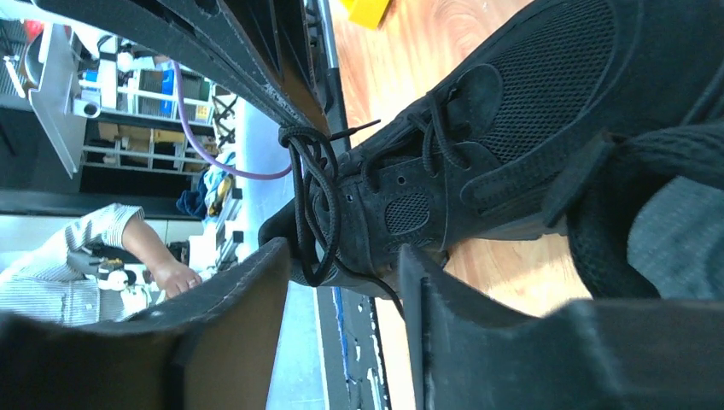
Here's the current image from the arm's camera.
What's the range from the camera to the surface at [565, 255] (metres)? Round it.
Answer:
0.19 m
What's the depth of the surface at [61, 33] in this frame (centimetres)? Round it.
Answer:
73 cm
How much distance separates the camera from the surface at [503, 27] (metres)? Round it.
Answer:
0.16 m
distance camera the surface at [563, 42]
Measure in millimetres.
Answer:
126 mm
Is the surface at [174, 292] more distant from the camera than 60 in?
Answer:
nope
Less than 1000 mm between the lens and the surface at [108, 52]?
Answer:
yep
